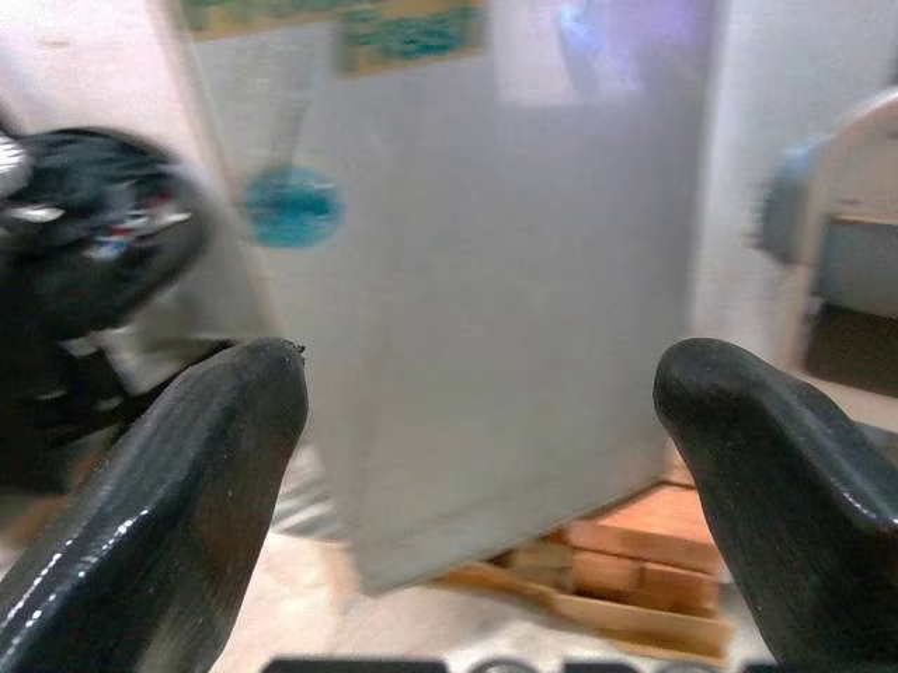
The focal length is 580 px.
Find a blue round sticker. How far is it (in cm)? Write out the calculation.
Location: (295, 204)
Endpoints: (247, 206), (341, 206)
Size in the image = 341 − 247 = 94 px
Physical size ≈ 7.0 cm
Depth = focal length × physical size / size in the image = 580 × 7.0 / 94 = 43.2 cm
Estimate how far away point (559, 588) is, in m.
0.87
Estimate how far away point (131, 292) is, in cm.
100.1
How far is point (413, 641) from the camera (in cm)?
86.2
